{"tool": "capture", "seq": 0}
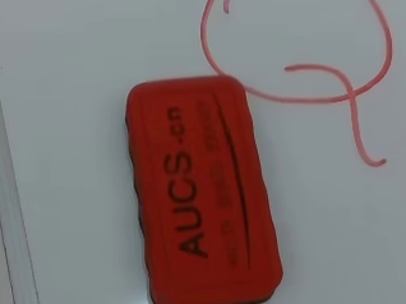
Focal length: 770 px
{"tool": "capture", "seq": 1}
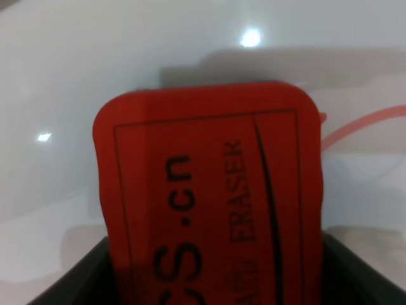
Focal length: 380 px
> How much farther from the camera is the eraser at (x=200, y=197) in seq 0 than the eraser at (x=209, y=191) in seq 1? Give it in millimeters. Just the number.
266
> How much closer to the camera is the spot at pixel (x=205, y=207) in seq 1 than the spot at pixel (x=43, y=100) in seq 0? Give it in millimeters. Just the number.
297
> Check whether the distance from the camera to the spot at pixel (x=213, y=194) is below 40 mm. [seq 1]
no
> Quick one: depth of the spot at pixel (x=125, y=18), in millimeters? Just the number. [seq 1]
102
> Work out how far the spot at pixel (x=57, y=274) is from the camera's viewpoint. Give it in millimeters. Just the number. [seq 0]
349
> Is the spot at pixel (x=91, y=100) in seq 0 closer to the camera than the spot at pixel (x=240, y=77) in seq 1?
no
